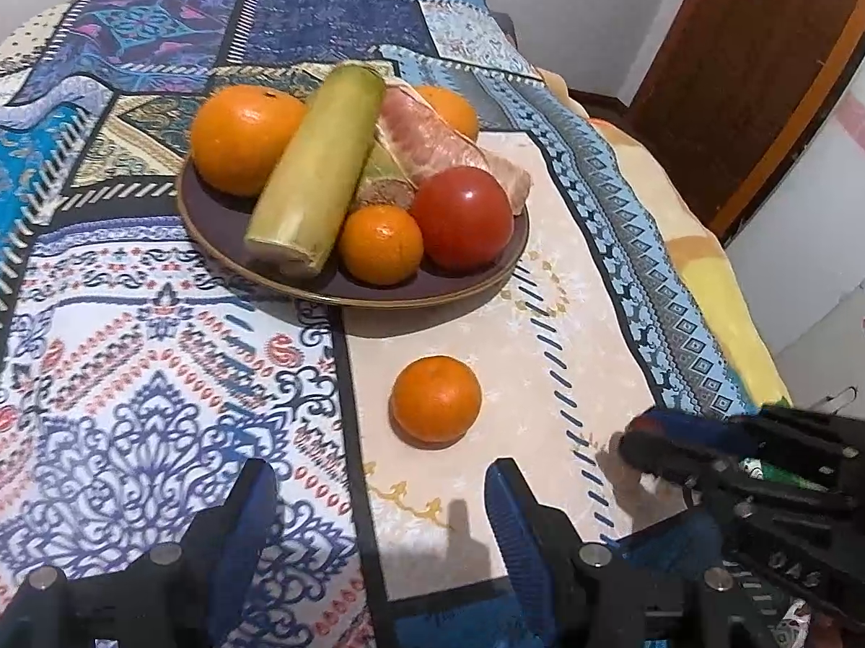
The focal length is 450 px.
### If the red tomato near column 463, row 218 should be pushed away from the long pale green gourd, do the fingers go on its left or right side in the camera image?
left

### Would panning the wrist camera slightly right bring the dark brown plate near column 209, row 228 nearer the image centre?
no

### If you listed the objects in the order a Hebrew reader scans a line, which comes last, the pink peeled pomelo segment or the large orange near column 244, row 138?
the large orange

### If the hand sits mid-frame, which side of it, left or right, has less room to spare because of the dark brown plate near column 209, row 228?
left

### If the long pale green gourd and the red tomato near column 463, row 218 swapped places, would the long pale green gourd end up farther right in the picture?
yes

